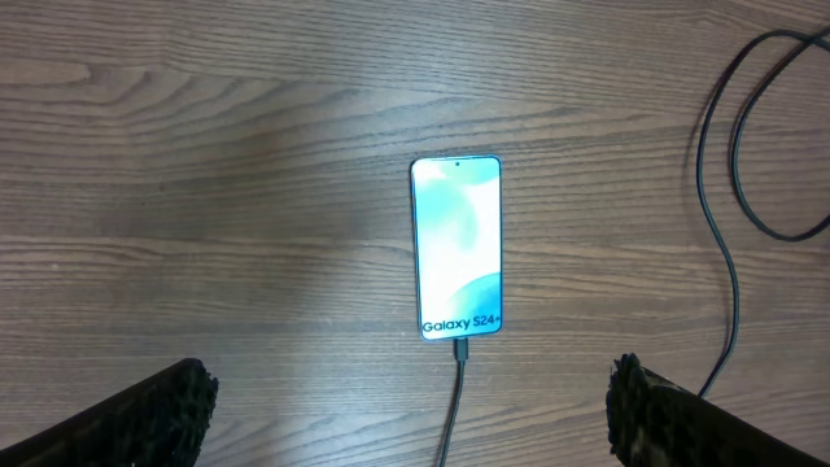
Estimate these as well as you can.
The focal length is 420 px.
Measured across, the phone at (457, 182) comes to 2.9 inches.
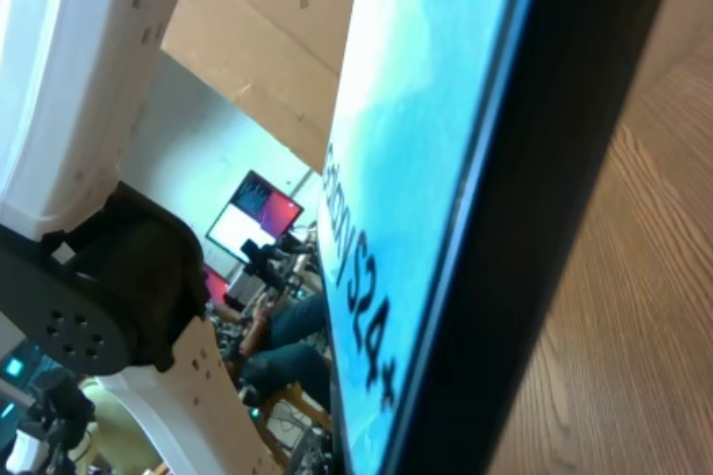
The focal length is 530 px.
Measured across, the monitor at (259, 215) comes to 12.9 inches.
